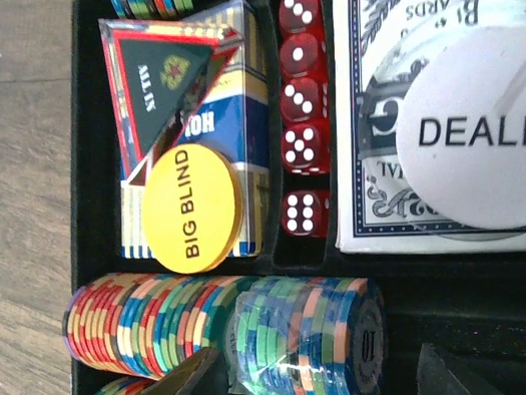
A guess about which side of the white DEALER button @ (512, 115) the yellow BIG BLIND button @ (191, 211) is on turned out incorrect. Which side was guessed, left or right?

right

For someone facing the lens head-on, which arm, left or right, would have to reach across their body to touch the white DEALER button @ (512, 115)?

right

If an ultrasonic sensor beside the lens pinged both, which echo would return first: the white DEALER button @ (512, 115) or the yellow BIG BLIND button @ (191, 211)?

the white DEALER button

